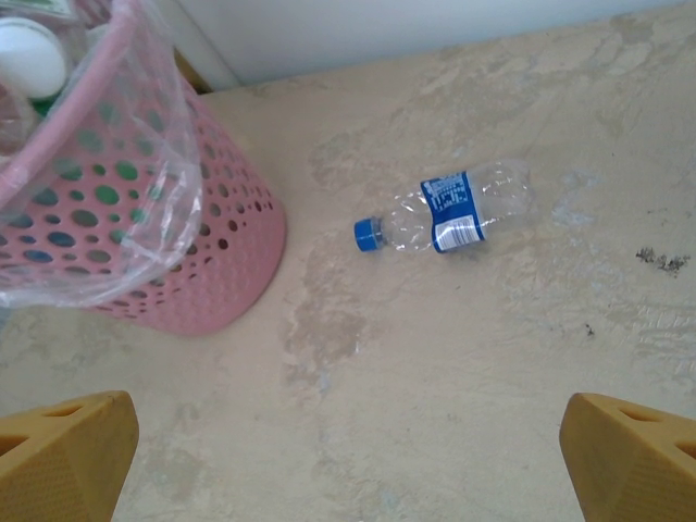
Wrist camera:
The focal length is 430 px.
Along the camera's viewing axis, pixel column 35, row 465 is 2.6 inches out.
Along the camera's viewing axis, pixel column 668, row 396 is 10.8 inches out.
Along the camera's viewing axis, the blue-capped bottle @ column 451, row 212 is 13.8 inches out.
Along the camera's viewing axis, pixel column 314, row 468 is 13.7 inches out.
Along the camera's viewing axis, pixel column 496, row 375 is 12.7 inches out.
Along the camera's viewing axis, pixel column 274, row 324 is 16.8 inches out.
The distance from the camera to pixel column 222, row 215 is 14.4 inches.
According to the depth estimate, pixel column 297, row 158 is 20.5 inches from the camera.
